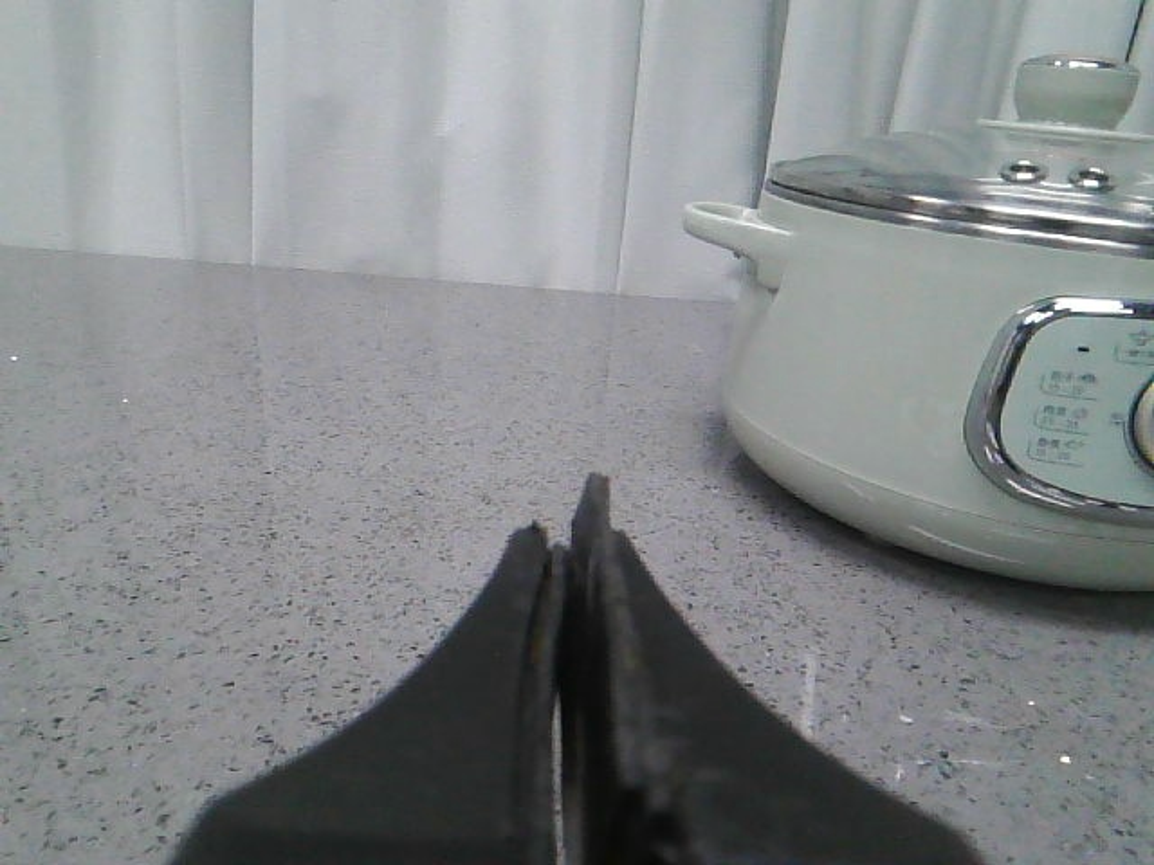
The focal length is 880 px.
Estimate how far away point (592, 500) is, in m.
0.140
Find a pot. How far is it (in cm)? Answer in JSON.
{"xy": [940, 377], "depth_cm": 30.6}
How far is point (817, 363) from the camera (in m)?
0.341
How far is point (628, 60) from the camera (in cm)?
71.3
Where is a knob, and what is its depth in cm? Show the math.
Pixel: (1059, 89)
Endpoints: (1072, 123), (1079, 57)
Size in pixels = √((1079 − 1072)² + (123 − 57)²) = 66 px
Real size ≈ 2.5 cm
Distance = focal length × real size ÷ size in pixels = 880 × 2.5 ÷ 66 = 33.3 cm
